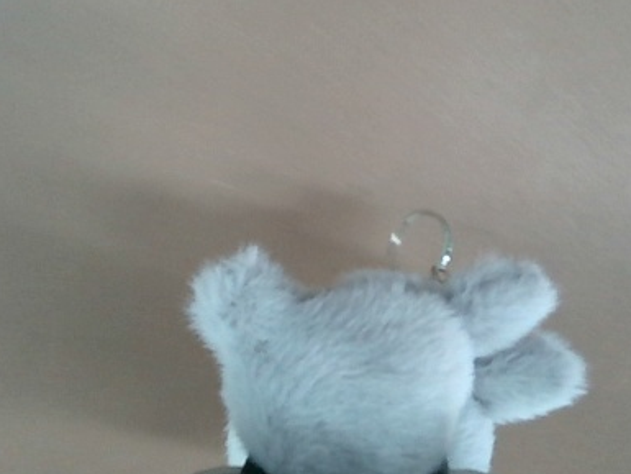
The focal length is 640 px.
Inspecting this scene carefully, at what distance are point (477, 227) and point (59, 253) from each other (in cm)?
14.9

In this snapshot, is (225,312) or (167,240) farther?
(167,240)

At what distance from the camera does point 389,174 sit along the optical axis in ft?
0.75

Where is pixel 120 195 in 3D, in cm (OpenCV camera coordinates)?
(-6.6, -1.4, 22.6)

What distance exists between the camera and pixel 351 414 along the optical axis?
0.12 m

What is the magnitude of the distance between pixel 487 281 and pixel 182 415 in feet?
0.47

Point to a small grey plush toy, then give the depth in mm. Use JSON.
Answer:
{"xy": [363, 402], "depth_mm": 121}

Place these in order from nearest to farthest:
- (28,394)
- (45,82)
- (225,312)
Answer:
(225,312) → (45,82) → (28,394)

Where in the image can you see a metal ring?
(420, 237)

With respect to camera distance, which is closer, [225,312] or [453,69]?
[225,312]

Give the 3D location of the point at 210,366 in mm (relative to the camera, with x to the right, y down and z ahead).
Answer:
(-38, 48, 242)

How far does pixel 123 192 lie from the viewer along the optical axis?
22.6 centimetres

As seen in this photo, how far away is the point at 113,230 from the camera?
22.8 centimetres

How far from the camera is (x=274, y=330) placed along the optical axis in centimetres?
13.1

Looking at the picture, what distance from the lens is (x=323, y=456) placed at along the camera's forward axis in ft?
0.40

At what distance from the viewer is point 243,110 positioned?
221 millimetres

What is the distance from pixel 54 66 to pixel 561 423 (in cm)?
23.3

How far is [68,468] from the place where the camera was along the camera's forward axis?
247 mm
